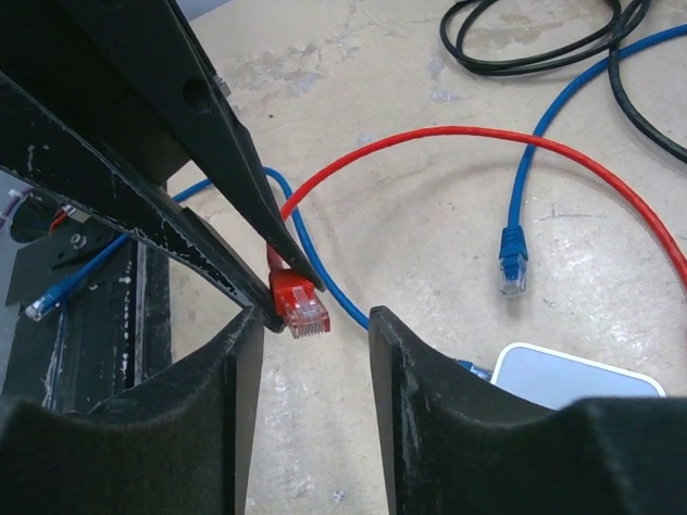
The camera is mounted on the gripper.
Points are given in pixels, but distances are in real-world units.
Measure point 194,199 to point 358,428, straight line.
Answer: Estimated: 0.246 m.
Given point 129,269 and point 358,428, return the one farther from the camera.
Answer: Point 129,269, it's more distant.
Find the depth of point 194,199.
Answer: It's about 0.402 m away.
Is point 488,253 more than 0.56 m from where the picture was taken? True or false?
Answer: false
